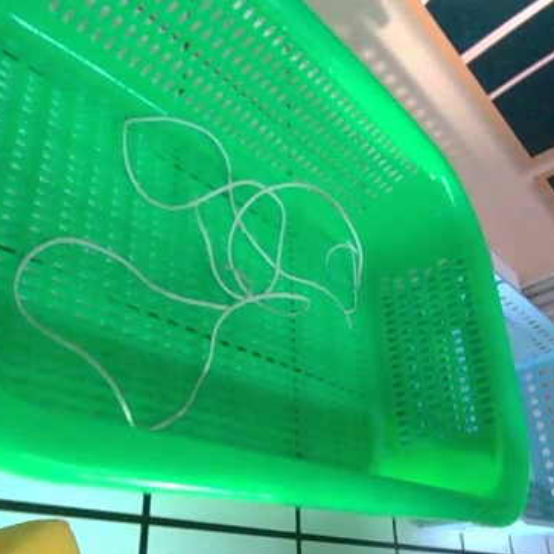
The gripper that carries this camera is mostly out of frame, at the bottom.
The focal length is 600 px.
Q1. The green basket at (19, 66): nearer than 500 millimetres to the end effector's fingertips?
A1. yes

